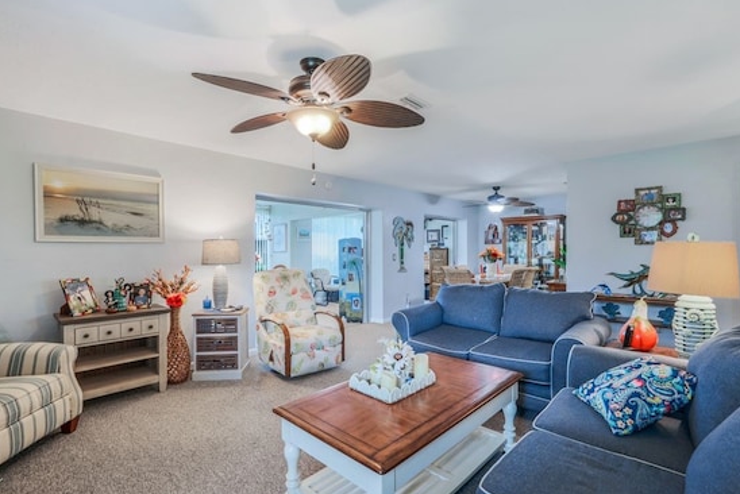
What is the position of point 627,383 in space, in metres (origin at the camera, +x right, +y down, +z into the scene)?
(1.14, 0.61, 1.56)

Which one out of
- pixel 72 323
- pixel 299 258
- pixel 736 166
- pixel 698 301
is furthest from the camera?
pixel 299 258

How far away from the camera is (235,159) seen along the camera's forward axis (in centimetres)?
397

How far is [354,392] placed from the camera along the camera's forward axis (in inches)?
73.8

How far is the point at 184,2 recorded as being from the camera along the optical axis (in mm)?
1539

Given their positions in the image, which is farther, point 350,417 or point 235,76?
point 235,76

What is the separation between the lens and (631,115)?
2911mm

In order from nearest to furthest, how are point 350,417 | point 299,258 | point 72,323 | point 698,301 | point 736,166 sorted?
point 350,417 → point 698,301 → point 72,323 → point 736,166 → point 299,258

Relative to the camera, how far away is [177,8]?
1582mm

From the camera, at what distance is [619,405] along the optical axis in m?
1.50

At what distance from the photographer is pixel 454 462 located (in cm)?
188

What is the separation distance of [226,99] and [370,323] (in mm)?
4237

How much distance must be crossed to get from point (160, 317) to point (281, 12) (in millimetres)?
2571

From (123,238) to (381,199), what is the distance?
12.0ft

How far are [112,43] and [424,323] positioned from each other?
117 inches

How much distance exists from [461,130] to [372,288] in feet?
11.1

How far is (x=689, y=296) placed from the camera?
7.15 ft

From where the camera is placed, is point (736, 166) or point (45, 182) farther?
point (736, 166)

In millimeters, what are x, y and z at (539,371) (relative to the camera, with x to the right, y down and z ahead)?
(1172, 870, 2434)

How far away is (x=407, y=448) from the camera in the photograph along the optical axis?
52.8 inches

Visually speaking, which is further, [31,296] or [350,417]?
[31,296]

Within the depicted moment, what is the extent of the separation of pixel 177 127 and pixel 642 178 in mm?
4830

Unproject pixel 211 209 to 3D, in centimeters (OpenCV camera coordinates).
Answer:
(-172, -40, 379)
